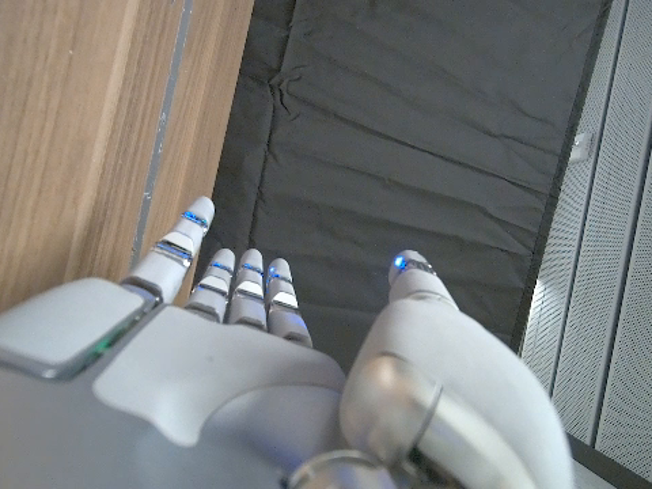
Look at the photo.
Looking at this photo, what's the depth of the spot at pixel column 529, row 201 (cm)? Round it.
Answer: Roughly 82 centimeters
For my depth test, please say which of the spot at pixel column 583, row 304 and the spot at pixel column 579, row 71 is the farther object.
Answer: The spot at pixel column 583, row 304
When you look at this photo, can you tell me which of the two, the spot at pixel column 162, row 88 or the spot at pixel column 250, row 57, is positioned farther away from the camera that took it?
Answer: The spot at pixel column 250, row 57
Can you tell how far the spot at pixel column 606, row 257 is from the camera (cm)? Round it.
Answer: Roughly 134 centimeters
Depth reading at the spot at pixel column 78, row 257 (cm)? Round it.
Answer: Roughly 17 centimeters
